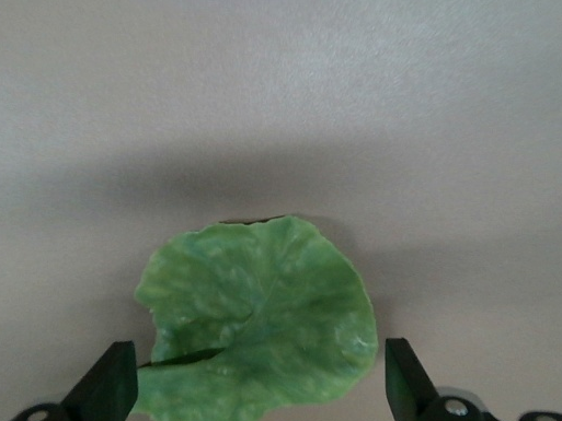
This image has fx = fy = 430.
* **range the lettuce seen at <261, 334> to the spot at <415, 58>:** 0.142 m
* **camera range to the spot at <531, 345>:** 0.214 m
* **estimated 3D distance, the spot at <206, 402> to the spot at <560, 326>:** 0.177 m
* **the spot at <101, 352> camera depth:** 0.228 m
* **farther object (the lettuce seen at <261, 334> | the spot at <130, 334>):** The spot at <130, 334>
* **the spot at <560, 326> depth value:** 0.211 m
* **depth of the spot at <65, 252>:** 0.215 m
